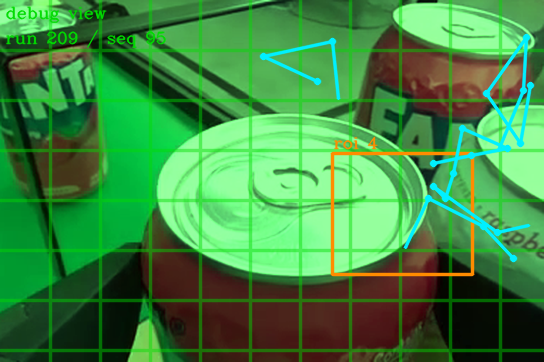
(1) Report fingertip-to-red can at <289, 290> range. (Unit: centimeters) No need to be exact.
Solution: 3
